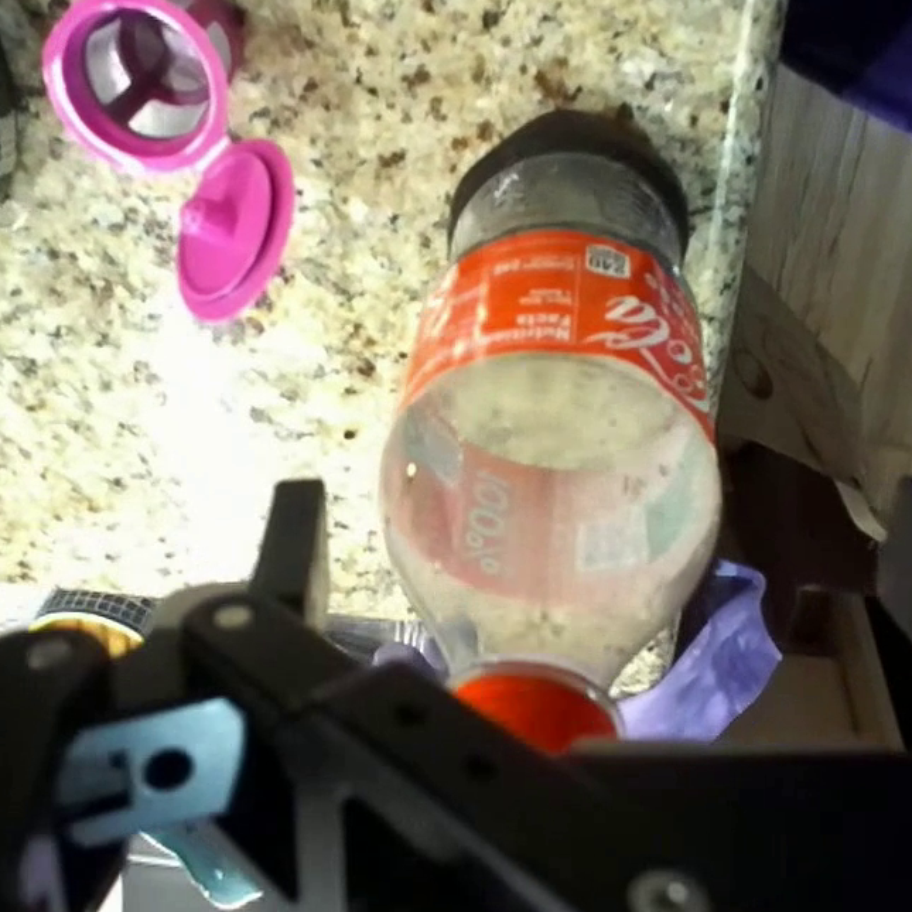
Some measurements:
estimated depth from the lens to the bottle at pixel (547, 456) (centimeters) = 20
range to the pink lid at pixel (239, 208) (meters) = 0.28
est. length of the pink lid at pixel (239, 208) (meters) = 0.05
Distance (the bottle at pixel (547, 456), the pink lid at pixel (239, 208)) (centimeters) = 13
